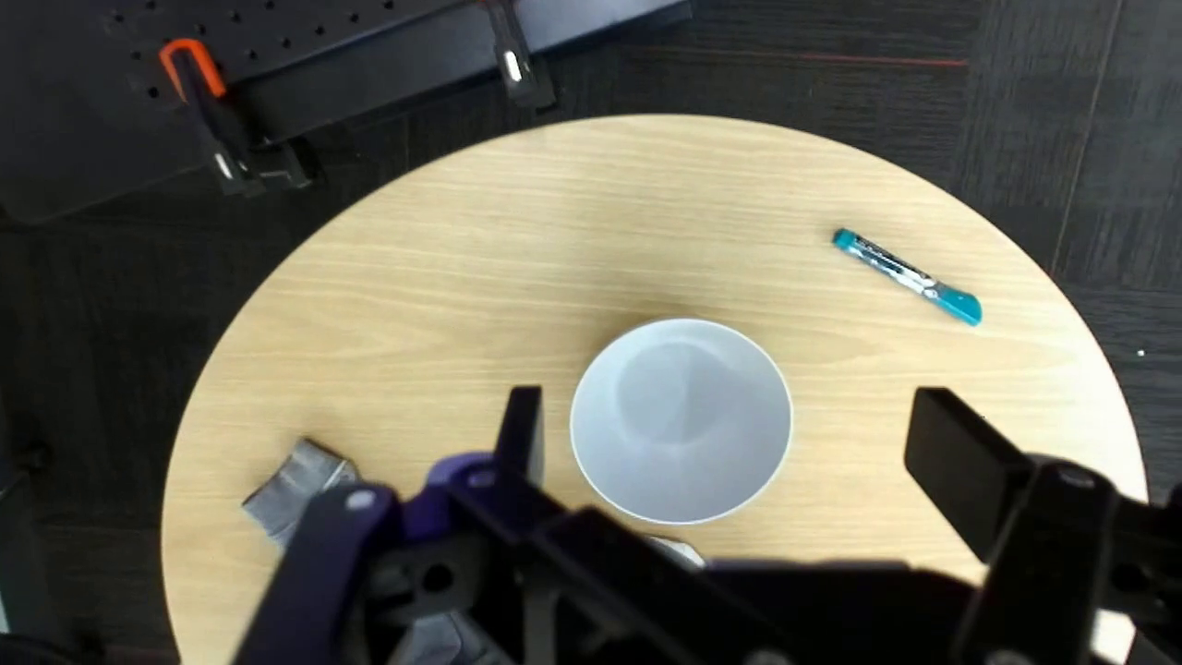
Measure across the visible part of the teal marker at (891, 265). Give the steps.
Real span ≈ 14.3 cm
Edges: (835, 234), (982, 316)
Span in the image = sqrt((982 - 835)^2 + (316 - 234)^2) = 168 px
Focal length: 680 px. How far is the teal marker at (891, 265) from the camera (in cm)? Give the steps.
Distance = focal length * real span / span in the image = 680 * 14.3 / 168 = 57.9 cm
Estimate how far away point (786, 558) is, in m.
0.629
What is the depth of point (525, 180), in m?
0.534
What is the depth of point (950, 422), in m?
0.142
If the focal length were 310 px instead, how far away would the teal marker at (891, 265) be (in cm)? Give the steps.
Distance = focal length * real span / span in the image = 310 * 14.3 / 168 = 26.4 cm
